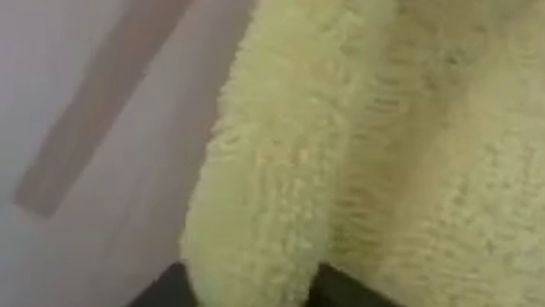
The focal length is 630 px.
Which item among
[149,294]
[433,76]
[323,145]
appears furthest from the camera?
[433,76]

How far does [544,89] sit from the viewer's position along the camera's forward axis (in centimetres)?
13.3

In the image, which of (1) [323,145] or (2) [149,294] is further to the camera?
(1) [323,145]

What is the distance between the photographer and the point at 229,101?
0.358 feet

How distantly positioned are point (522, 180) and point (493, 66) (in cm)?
2.3

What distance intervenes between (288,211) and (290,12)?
0.035 m

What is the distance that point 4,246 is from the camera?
0.313ft

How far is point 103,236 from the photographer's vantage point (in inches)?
3.91

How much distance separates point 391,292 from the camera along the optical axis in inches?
4.49

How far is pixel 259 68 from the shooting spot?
110 mm

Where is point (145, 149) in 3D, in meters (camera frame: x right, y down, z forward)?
(-0.022, -0.001, 0.105)

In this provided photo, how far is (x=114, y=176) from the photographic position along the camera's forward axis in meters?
0.103

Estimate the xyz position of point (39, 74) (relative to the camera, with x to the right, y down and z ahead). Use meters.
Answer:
(-0.041, -0.014, 0.105)

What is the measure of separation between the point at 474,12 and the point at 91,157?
0.270 feet

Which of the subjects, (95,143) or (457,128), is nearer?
(95,143)

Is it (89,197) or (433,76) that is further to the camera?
(433,76)

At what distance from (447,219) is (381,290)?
0.020m

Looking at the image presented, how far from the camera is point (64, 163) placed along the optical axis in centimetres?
10.1

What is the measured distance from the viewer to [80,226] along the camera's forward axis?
99 mm

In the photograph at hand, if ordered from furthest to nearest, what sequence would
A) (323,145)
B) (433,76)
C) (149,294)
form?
(433,76)
(323,145)
(149,294)

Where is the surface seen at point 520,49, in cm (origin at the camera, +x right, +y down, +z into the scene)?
(4.9, -2.1, 13.4)

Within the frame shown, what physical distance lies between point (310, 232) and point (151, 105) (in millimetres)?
35
